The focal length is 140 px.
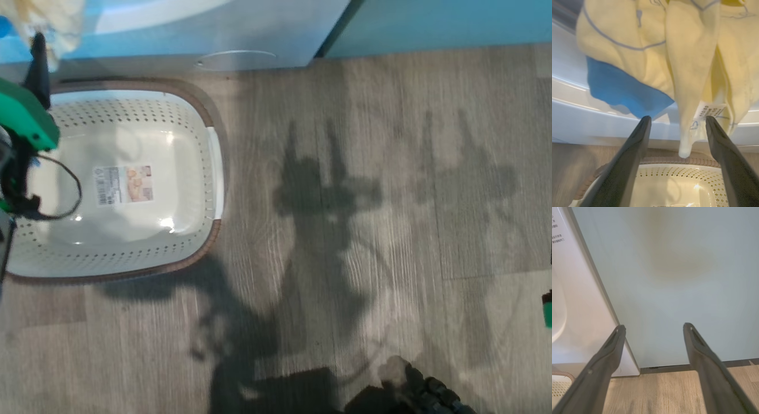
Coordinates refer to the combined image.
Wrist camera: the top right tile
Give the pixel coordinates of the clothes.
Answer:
[691,57]

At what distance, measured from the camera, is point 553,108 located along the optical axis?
0.165 metres

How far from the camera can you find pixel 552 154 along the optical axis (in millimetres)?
374

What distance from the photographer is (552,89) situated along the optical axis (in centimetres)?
14.5

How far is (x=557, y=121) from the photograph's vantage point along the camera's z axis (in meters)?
0.208

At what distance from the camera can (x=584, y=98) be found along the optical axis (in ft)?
0.515

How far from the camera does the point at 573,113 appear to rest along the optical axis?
17.6cm

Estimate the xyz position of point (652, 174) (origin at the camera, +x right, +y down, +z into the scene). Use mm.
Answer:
(-6, 142, 287)

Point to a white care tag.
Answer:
(710, 111)

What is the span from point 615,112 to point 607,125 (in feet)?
0.130

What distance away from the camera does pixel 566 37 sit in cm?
9.9

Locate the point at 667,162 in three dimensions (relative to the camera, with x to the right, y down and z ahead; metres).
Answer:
(0.021, 0.101, 0.240)

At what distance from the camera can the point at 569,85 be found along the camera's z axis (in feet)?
0.484
